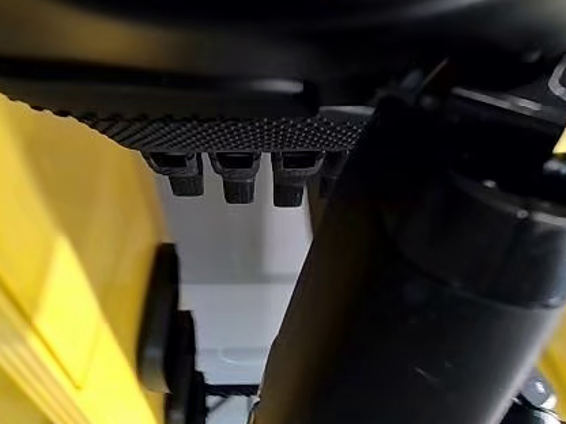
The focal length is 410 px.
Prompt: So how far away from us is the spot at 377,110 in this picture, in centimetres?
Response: 6.3

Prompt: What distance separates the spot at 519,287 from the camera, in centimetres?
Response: 6.3

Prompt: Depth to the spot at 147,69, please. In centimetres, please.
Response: 6.5

